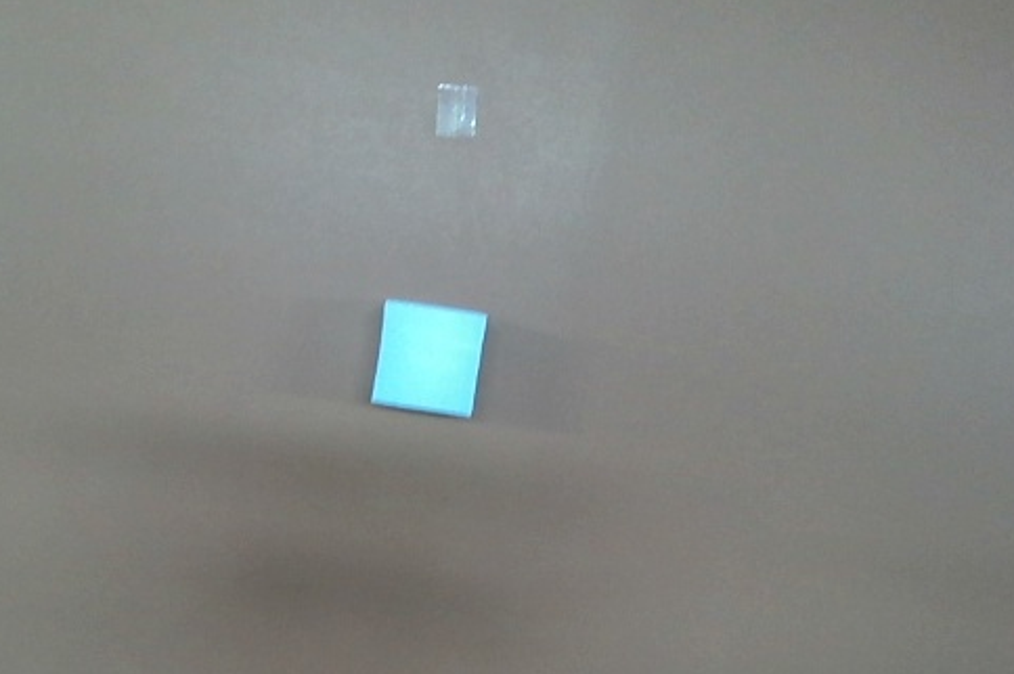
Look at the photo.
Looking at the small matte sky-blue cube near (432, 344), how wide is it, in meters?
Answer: 0.060 m
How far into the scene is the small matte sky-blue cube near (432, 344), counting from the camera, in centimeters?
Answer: 48.8 cm
